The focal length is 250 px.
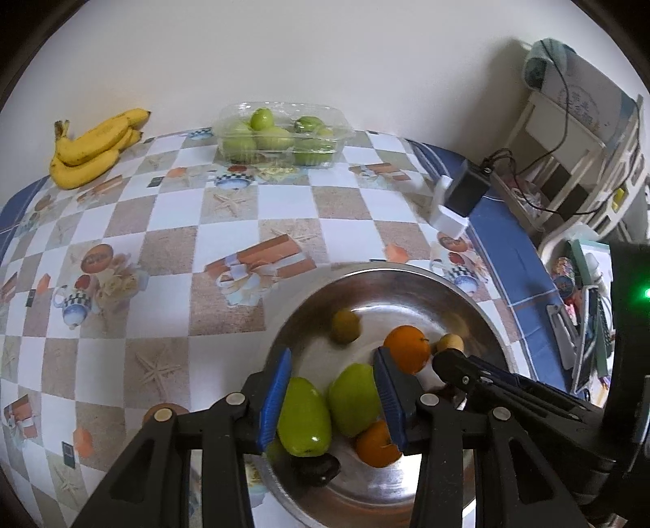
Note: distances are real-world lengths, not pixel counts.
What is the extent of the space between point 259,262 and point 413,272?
14.4 centimetres

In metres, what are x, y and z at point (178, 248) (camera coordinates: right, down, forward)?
(-0.153, -0.038, 0.218)

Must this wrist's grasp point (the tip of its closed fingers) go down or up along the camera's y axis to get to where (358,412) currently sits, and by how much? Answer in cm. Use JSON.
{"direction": "down", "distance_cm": 4.9}

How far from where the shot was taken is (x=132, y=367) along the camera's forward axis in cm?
15.4

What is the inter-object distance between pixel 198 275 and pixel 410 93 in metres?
0.49

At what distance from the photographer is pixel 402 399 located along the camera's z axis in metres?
0.08

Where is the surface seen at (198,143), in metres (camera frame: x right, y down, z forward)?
(-0.215, -0.233, 0.319)

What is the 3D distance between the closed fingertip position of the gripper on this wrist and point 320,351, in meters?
0.07

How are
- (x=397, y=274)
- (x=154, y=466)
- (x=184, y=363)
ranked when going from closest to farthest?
(x=154, y=466), (x=184, y=363), (x=397, y=274)

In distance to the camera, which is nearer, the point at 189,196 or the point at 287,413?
the point at 287,413

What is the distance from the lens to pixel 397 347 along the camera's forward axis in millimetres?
179

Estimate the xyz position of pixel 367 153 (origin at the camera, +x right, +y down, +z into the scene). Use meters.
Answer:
(0.066, -0.227, 0.381)

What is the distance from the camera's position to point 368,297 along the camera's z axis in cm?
22.1

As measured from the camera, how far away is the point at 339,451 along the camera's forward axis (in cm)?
15.9

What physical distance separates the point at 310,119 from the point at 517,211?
1.565 ft

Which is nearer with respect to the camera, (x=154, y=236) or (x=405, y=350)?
(x=405, y=350)

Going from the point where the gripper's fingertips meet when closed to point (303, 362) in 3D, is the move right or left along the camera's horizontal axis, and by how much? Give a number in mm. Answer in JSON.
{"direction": "left", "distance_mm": 20}

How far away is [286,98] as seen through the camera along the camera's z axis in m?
0.35

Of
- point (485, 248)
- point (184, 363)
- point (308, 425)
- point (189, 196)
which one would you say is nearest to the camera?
point (308, 425)

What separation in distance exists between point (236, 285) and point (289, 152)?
18.9cm

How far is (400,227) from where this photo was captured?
296mm

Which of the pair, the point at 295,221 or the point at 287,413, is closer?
the point at 287,413

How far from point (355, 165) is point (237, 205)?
192 mm

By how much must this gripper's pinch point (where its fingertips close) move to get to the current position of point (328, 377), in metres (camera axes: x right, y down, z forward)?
(-0.001, 0.037, 0.058)

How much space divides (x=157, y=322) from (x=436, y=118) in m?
0.60

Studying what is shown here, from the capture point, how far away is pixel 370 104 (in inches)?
15.02

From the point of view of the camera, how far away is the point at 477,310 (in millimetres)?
214
